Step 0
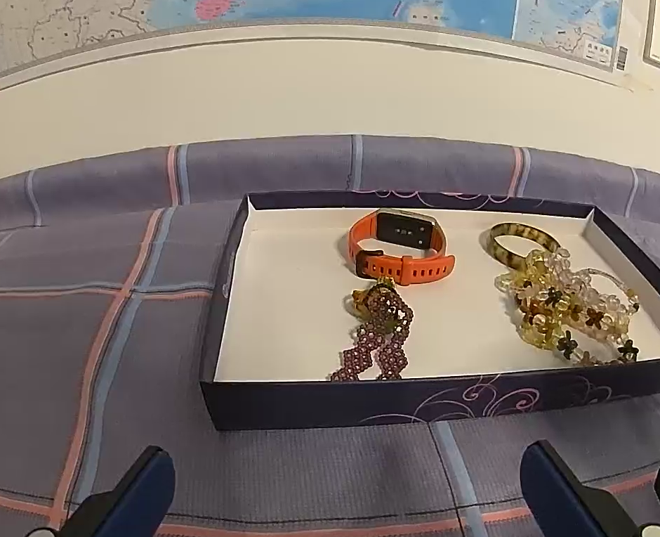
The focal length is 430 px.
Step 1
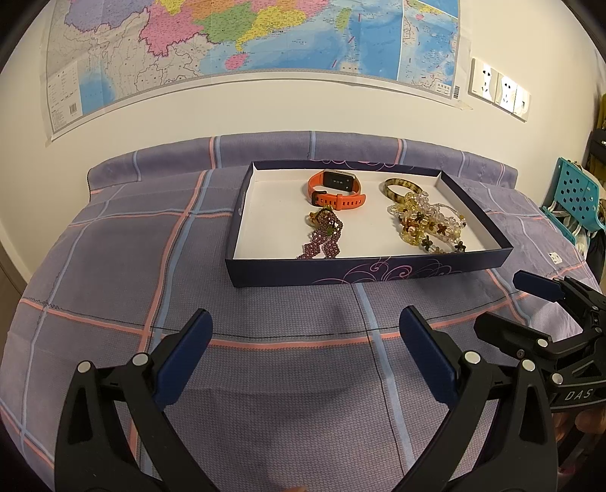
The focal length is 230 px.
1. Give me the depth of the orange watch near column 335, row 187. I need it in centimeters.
29.7 cm, roughly.
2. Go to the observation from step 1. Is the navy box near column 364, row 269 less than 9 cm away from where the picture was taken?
No
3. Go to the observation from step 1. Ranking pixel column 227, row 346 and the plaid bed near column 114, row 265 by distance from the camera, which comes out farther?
The farther one is the plaid bed near column 114, row 265.
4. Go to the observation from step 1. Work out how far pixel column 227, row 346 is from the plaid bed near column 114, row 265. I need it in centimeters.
Close to 15.6 cm.
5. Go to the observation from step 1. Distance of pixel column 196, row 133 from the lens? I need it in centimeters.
Estimated at 34.6 cm.
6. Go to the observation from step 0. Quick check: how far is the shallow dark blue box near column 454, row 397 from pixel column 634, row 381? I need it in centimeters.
I'd say 10.6 cm.
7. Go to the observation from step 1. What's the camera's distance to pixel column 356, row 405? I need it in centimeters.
Close to 11.5 cm.
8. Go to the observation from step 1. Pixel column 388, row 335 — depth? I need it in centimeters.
Looks like 15.3 cm.
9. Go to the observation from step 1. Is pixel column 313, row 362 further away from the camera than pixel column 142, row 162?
No
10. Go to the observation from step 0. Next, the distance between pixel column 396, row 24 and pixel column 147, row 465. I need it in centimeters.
Roughly 38.8 cm in a straight line.
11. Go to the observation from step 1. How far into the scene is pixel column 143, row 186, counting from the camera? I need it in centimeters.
The camera is 29.8 cm from pixel column 143, row 186.
